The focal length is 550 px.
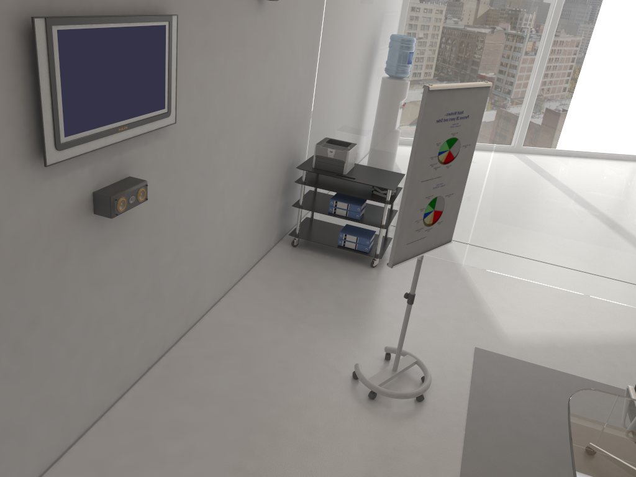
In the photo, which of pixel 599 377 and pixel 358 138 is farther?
pixel 358 138

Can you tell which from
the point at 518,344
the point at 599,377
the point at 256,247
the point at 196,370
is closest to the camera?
the point at 196,370

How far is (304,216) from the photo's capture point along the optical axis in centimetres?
622

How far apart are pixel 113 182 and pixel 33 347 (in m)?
0.89

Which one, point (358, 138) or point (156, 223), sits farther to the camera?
point (358, 138)

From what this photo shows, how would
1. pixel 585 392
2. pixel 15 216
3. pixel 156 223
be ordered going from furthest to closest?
pixel 156 223 > pixel 585 392 > pixel 15 216

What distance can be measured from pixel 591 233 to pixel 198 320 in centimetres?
377

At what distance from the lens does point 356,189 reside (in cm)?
543

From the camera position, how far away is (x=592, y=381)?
422 centimetres

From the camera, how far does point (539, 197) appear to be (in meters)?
5.33

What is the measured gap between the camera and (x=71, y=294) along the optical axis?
2.75 meters

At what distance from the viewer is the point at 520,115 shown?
201 inches

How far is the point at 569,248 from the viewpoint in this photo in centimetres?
542

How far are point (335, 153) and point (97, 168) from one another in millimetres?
2892

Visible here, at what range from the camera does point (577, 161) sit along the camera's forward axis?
511cm

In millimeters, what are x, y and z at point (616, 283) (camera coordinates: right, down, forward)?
(2927, 442, 5402)

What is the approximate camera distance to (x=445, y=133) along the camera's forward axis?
311 centimetres

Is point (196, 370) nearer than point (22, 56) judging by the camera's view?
No

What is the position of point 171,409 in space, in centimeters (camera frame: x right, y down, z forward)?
(-91, 106, 342)

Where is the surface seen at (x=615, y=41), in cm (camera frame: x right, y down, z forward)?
(252, -167, 467)

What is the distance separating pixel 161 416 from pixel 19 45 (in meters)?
2.22

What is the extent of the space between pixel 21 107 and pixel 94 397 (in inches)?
69.2

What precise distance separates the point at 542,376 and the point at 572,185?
1.96 metres
